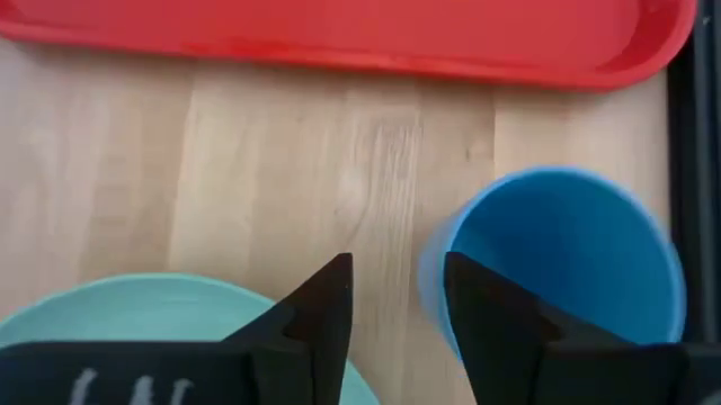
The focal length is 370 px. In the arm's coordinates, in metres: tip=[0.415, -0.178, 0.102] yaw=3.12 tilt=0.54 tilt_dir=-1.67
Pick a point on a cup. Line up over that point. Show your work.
Cup: at (564, 253)
Spot straight below the gripper: (371, 270)
Gap right in the image ≈ 0.080 m
Gap up in the image ≈ 0.007 m
Image right, in the arm's axes = (cos(yaw), sin(yaw)) = (cos(3.12), sin(3.12)) = (-1.000, 0.022)
Image up, in the arm's axes = (-sin(yaw), cos(yaw)) = (-0.022, -1.000)
Move = gap right × image right + gap up × image up = 0.080 × (-1.000, 0.022) + 0.007 × (-0.022, -1.000) = (-0.080, -0.005) m
Target = tip + move = (0.415, -0.178) + (-0.080, -0.005) = (0.335, -0.183) m
Distance to move = √((-0.080)² + (-0.005)²) = 0.080 m
Lined up to begin with (within 0.02 m)? 0.080 ≥ 0.02, so no
